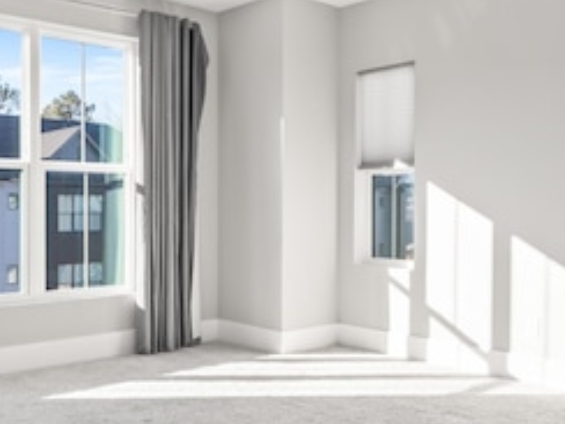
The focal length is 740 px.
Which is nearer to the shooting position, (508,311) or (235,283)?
(508,311)

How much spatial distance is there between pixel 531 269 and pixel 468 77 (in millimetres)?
1422

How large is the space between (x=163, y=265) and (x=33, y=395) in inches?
63.3

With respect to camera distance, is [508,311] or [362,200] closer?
[508,311]

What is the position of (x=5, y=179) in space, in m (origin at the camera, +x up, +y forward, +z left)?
(0.23, 5.16, 1.95)

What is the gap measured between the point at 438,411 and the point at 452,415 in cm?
11

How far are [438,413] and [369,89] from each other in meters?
2.88

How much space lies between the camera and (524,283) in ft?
16.2

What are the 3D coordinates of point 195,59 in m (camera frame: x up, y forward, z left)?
(1.26, 6.07, 0.72)

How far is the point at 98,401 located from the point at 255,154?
2485 mm

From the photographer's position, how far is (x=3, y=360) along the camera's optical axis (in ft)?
16.6

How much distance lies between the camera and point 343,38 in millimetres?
6172

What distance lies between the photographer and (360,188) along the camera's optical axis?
6.13 meters

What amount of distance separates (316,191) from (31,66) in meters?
2.40

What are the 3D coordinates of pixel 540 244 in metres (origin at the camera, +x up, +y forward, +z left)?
(-0.21, 4.84, -1.67)

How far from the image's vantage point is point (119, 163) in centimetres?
580

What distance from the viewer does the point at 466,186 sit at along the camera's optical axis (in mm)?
5297

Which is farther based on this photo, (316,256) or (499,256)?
(316,256)

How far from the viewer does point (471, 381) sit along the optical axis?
193 inches

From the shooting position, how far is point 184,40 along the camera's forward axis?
599cm

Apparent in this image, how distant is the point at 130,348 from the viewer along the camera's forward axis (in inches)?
225
